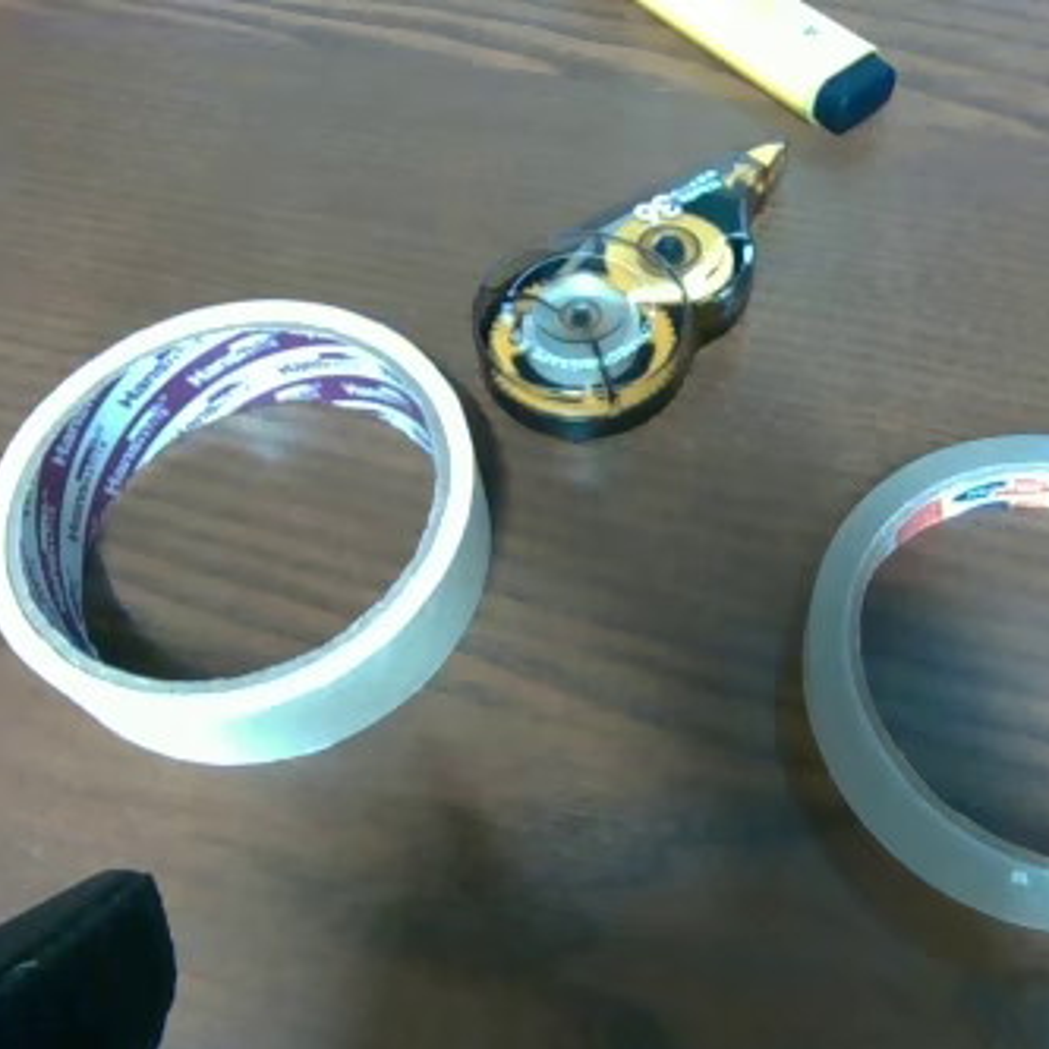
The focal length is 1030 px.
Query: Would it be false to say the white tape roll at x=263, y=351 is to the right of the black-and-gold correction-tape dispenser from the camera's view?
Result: Yes.
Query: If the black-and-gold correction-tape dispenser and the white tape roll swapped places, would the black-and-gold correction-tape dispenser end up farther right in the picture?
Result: No.
